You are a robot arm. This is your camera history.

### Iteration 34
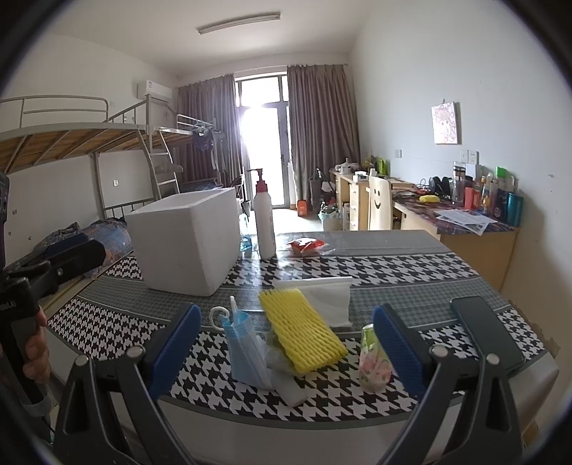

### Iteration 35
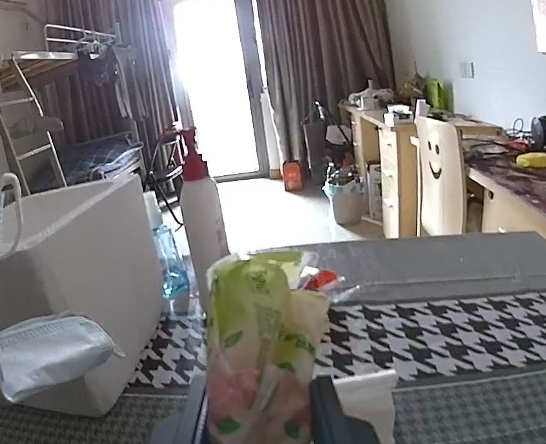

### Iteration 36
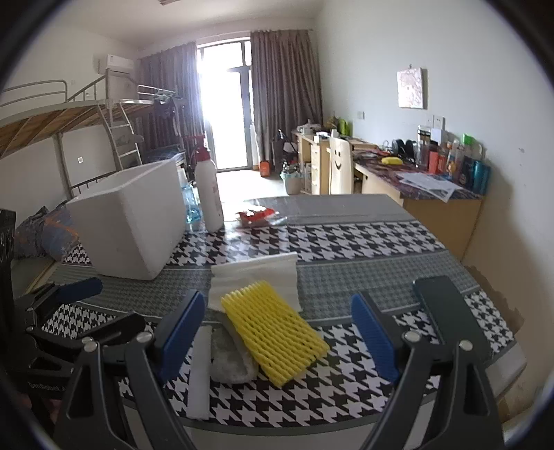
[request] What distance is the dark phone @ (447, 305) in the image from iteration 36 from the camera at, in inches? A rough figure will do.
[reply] It's roughly 8 inches from the lens.
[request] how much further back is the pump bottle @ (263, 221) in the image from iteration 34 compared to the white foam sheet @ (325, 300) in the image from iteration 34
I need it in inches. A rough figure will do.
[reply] Something like 6 inches.
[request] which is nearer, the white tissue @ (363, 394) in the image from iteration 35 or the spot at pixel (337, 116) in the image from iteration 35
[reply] I'd say the white tissue @ (363, 394) in the image from iteration 35.
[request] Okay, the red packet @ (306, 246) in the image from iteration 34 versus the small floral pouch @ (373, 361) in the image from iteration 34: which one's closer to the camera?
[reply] Closer: the small floral pouch
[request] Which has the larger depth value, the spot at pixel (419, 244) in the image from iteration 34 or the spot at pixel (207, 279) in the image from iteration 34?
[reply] The spot at pixel (419, 244) in the image from iteration 34 is the farther one.
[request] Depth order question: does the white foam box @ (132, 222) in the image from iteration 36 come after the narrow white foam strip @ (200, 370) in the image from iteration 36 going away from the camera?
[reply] yep
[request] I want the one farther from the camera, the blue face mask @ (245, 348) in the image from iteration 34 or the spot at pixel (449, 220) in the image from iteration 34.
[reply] The spot at pixel (449, 220) in the image from iteration 34 is further.
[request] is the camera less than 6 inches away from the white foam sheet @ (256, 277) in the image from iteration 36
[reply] nope
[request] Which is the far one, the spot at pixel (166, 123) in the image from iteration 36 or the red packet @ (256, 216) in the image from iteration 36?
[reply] The spot at pixel (166, 123) in the image from iteration 36 is deeper.
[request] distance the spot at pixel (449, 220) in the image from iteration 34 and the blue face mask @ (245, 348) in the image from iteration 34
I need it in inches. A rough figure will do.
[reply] Straight line: 32 inches.
